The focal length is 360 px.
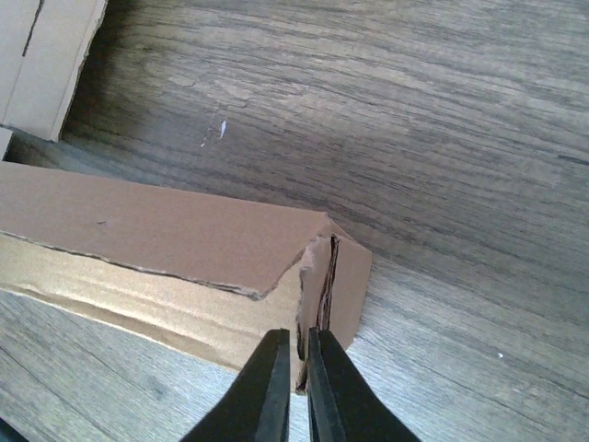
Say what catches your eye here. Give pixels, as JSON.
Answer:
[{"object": "box", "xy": [156, 235]}]

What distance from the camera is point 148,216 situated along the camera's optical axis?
127 mm

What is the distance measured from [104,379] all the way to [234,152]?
0.180 m

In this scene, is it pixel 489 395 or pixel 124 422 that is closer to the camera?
pixel 489 395

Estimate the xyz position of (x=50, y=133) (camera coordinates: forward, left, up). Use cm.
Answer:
(28.0, 19.1, 6.9)

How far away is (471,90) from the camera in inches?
7.49

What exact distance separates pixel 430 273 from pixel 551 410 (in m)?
0.081

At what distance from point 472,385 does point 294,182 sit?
142 mm

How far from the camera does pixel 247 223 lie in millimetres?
119

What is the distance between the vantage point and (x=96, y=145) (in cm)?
26.9

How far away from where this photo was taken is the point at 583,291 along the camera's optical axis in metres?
0.166

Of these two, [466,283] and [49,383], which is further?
[49,383]

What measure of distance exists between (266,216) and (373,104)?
0.119 m

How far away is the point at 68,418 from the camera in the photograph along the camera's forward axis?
0.826 feet

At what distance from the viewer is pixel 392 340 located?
0.190 metres

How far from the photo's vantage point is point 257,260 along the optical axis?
9.7 centimetres

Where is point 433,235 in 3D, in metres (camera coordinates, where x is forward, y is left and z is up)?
(0.189, -0.074, -0.008)
